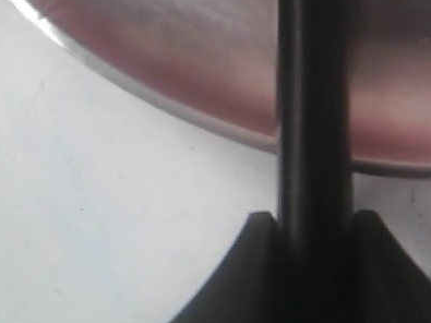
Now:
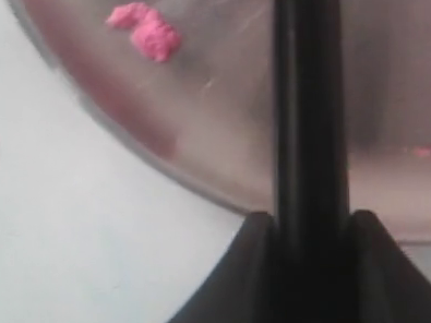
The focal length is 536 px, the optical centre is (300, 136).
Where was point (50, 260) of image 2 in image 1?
[17, 164]
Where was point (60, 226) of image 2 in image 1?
[25, 124]
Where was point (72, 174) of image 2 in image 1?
[34, 60]
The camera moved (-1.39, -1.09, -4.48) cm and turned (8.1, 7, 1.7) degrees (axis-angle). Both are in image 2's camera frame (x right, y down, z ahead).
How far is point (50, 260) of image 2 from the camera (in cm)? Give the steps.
In image 1: (17, 164)
Lens distortion: small
Without the rotation = (17, 164) rotated by (-8.1, -7, -1.7) degrees = (-78, 257)
Parallax in x = -78 − 50 = -128 px
Pixels from centre = -78 − 300 = -378 px
Depth = (focal length × move right − pixels from centre × move ahead) / parallax = (536 × (-1.39) − (-378) × (-4.48)) / (-128) = (-745.04 − 1693.44) / (-128) = -2438.48 / (-128) = 19.1 cm
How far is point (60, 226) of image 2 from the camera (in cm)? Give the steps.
In image 1: (25, 124)
Lens distortion: small
Without the rotation = (25, 124) rotated by (-8.1, -7, -1.7) degrees = (-66, 212)
Parallax in x = -66 − 60 = -126 px
Pixels from centre = -66 − 300 = -366 px
Depth = (focal length × move right − pixels from centre × move ahead) / parallax = (536 × (-1.39) − (-366) × (-4.48)) / (-126) = (-745.04 − 1639.68) / (-126) = -2384.72 / (-126) = 18.9 cm
